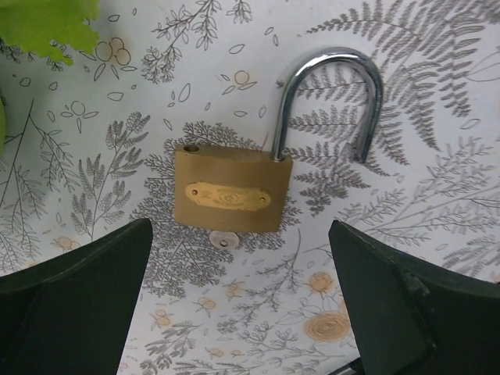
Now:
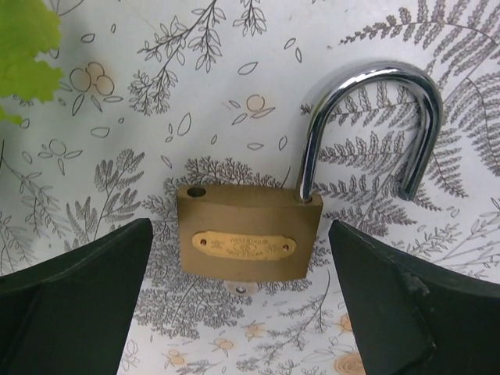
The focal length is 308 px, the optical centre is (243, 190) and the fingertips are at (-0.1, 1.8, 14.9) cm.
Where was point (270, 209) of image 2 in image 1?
[250, 164]
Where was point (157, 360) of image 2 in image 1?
[145, 321]
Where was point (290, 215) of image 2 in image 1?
[266, 170]
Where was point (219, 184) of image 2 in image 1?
[209, 145]
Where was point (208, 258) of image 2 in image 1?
[197, 208]
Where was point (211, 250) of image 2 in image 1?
[200, 200]
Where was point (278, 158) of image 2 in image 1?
[258, 124]
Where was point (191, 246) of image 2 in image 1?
[184, 196]
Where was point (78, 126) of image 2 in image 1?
[97, 90]
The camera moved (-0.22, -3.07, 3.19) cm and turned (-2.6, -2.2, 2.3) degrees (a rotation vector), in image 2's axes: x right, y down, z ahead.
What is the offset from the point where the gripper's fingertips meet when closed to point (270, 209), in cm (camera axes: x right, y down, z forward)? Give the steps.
In image 1: (250, 164)
Lens distortion: small
Without the rotation = (250, 164) rotated by (2.6, 2.2, -2.3) degrees = (261, 149)
Shift in y = 149 - 209 = -60 px
Pixels from centre = 149 - 190 = -41 px
Depth = (focal length × move down - pixels from centre × move ahead) / shift = (308 × (-3.07) - (-41) × 3.19) / (-60) = (-945.56 - (-130.79)) / (-60) = -814.77 / (-60) = 13.6 cm
Right of the camera = (x - centre x) × depth / focal length = (270 - 243) × 13.6 / 308 = 1.2 cm
Down from the camera = (y - centre y) × depth / focal length = (209 - 190) × 13.6 / 308 = 0.8 cm
Offset = (right, down, depth) - fingertips = (1.2, 0.8, 13.6) - (-0.1, 1.8, 14.9) = (1.3, -1.0, -1.3) cm
Is that point where the fingertips would close? maybe
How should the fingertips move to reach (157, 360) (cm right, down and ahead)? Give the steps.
In image 1: (145, 321)
Lens distortion: small
Without the rotation = (145, 321) rotated by (2.6, 2.2, -2.3) degrees = (164, 307)
Shift in y = 307 - 360 = -53 px
Pixels from centre = 307 - 190 = 117 px
Depth = (focal length × move down - pixels from centre × move ahead) / shift = (308 × (-3.07) - 117 × 3.19) / (-53) = (-945.56 - 373.23) / (-53) = -1318.79 / (-53) = 24.9 cm
Right of the camera ≈ -7.1 cm
Down from the camera ≈ 14.0 cm
Offset = (right, down, depth) - fingertips = (-7.1, 14.0, 24.9) - (-0.1, 1.8, 14.9) = (-7.0, 12.2, 10.0) cm
Is that point where the fingertips would close? no
